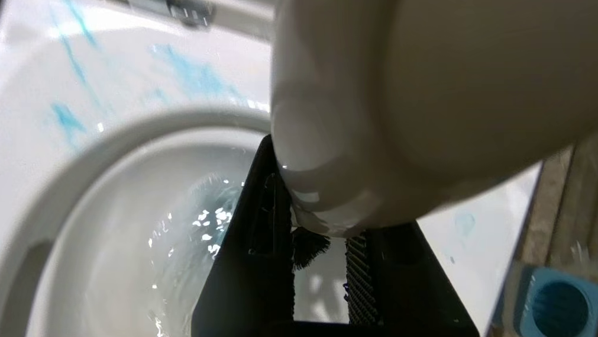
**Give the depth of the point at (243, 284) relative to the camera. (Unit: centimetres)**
7.7 centimetres

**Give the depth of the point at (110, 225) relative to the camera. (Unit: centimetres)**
33.5 centimetres

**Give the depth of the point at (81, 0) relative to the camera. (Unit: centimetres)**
25.4 centimetres

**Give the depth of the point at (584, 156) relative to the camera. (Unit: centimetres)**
67.7 centimetres

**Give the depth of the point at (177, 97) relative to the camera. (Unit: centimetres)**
25.6 centimetres

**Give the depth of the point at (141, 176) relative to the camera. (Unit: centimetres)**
32.6 centimetres

